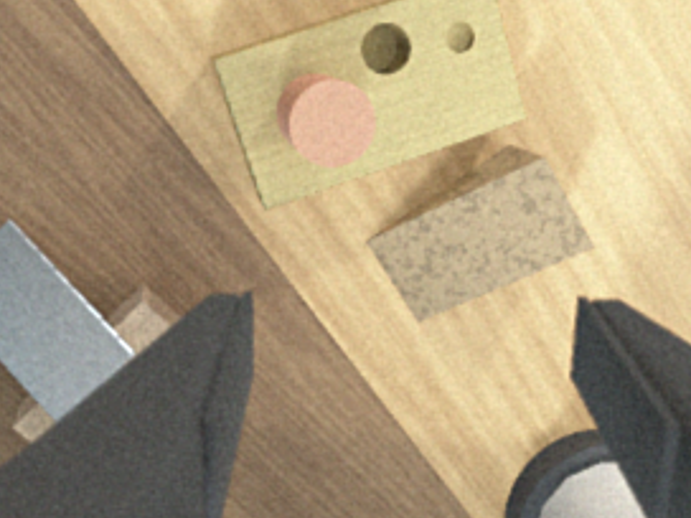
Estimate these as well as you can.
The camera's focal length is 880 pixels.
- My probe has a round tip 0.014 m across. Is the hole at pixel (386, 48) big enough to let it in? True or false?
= true
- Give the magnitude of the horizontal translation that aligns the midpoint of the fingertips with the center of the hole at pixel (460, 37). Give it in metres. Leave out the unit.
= 0.097
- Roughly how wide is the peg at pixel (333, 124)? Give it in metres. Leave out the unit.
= 0.032
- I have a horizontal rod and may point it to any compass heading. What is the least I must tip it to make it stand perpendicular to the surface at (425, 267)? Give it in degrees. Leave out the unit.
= 64
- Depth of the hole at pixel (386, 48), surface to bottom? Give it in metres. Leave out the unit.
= 0.023
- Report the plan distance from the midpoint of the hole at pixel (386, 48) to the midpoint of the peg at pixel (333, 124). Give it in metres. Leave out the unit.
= 0.039
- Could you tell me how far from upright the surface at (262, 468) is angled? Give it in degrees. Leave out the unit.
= 90
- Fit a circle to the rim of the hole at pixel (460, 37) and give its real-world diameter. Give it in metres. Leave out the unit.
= 0.013
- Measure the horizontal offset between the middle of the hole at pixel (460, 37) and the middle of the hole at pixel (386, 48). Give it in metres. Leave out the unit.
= 0.032
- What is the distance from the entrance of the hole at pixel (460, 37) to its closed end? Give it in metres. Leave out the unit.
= 0.006
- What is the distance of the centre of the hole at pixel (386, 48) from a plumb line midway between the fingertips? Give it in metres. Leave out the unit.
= 0.066
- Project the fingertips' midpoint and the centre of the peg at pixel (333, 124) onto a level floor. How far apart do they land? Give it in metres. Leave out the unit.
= 0.030
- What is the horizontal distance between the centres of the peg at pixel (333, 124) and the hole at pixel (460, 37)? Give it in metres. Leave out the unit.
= 0.068
